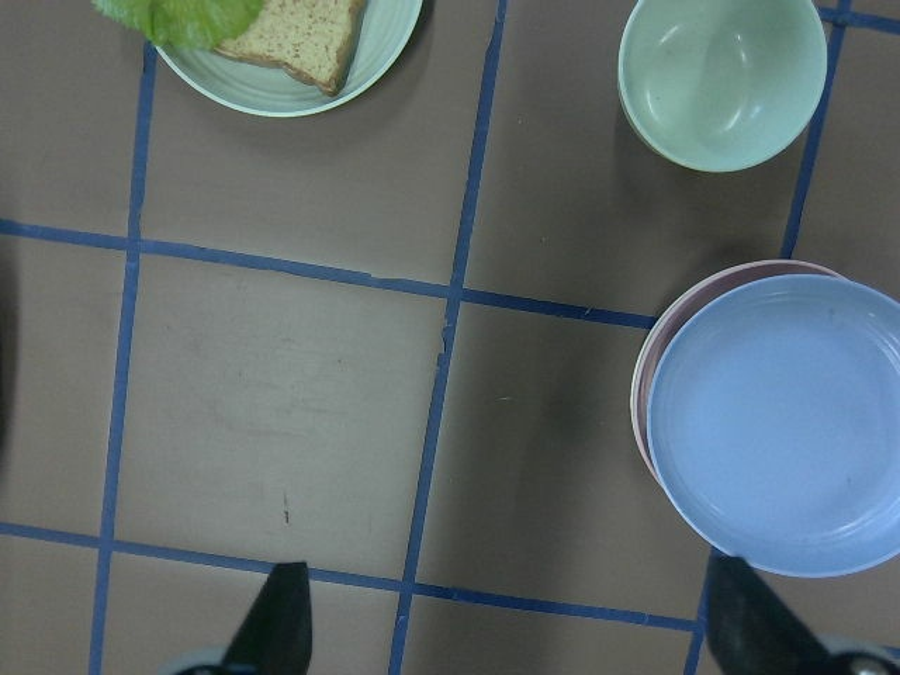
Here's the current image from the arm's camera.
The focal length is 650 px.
distance from fingertips to the blue plate at (x=774, y=418) = 41 cm
planar end effector move to the white plate at (x=255, y=90) = left 15 cm, up 20 cm
